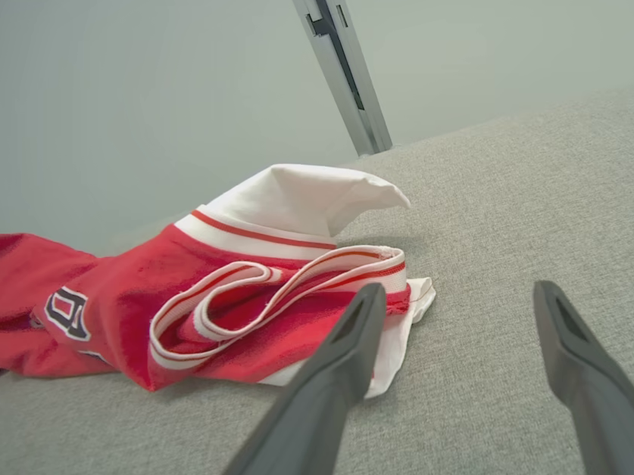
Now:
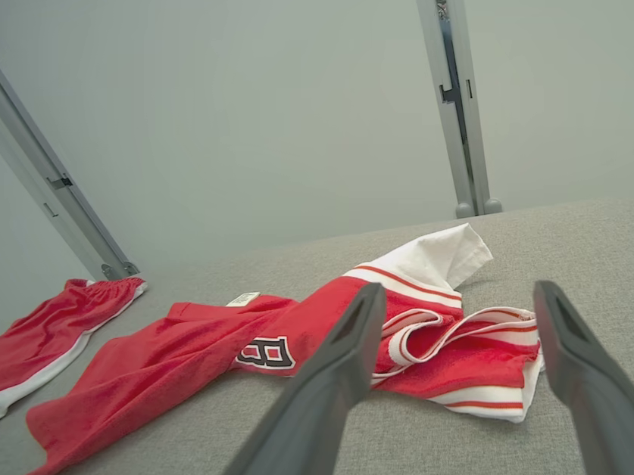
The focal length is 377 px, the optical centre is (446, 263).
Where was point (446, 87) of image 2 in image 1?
[315, 16]
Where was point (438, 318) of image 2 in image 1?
[267, 272]
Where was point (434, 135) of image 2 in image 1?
[314, 76]
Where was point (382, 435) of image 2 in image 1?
[207, 442]
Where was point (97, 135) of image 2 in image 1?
out of view
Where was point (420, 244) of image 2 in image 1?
[248, 182]
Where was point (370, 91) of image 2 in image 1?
[224, 30]
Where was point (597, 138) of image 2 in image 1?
[495, 61]
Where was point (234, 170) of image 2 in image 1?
[79, 150]
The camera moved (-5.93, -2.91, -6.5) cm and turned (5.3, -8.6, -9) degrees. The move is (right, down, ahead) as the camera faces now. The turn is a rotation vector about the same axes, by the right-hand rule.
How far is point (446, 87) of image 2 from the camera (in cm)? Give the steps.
In image 1: (315, 16)
Lens distortion: small
Without the rotation = (315, 16) rotated by (-5.3, 8.6, 9) degrees = (414, 58)
Parallax in x = 414 − 446 = -32 px
Pixels from centre = 414 − 446 = -32 px
Depth = (focal length × move right − pixels from centre × move ahead) ÷ parallax = (377 × (-5.93) − (-32) × (-6.5)) ÷ (-32) = (-2235.61 − 208) ÷ (-32) = -2443.61 ÷ (-32) = 76.4 cm
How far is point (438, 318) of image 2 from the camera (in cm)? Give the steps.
In image 1: (267, 272)
Lens distortion: small
Without the rotation = (267, 272) rotated by (-5.3, 8.6, 9) degrees = (330, 283)
Parallax in x = 330 − 438 = -108 px
Pixels from centre = 330 − 446 = -116 px
Depth = (focal length × move right − pixels from centre × move ahead) ÷ parallax = (377 × (-5.93) − (-116) × (-6.5)) ÷ (-108) = (-2235.61 − 754) ÷ (-108) = -2989.61 ÷ (-108) = 27.7 cm
